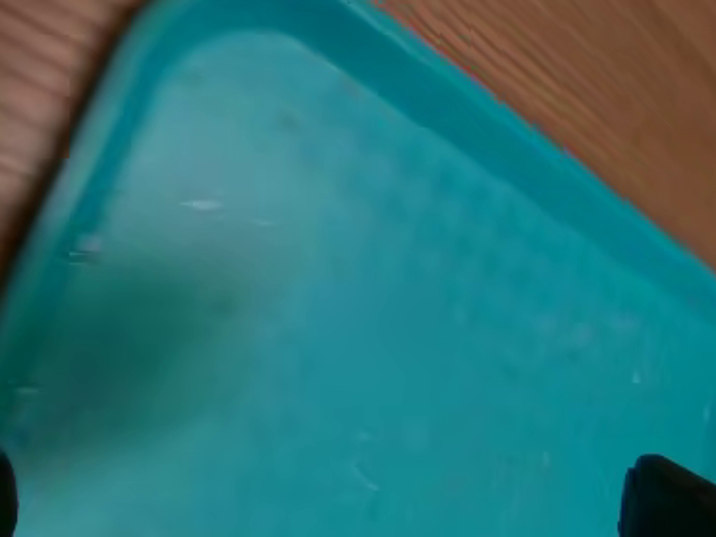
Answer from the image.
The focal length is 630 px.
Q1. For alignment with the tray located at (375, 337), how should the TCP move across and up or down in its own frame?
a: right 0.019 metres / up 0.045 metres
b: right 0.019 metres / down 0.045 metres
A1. b

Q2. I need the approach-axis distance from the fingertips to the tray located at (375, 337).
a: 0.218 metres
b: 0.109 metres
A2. b

